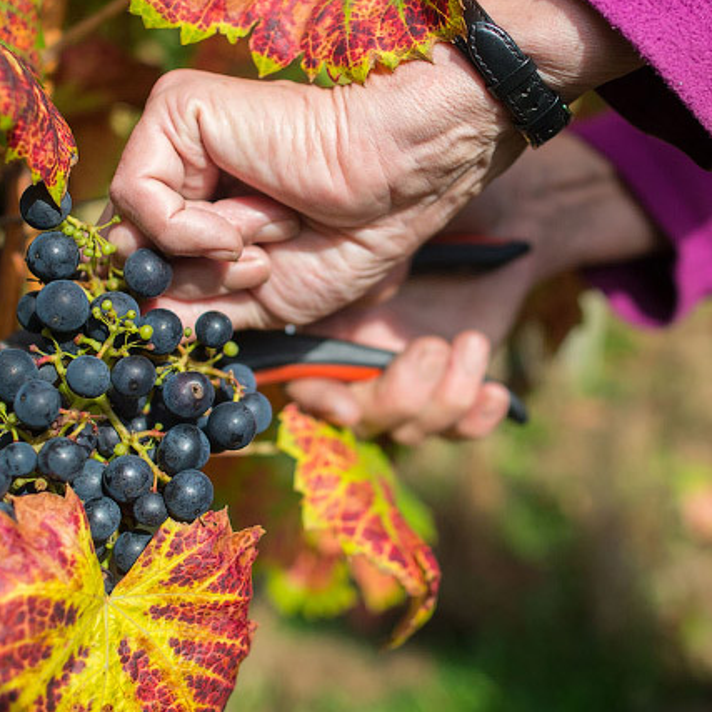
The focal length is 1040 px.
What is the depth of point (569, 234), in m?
0.499
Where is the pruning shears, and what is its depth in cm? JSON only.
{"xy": [369, 357], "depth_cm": 38.9}
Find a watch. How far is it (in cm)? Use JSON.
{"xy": [511, 74], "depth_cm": 30.1}
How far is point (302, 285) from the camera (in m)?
0.355
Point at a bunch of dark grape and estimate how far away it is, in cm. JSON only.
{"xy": [69, 426], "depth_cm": 29.0}
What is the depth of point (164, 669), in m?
0.270
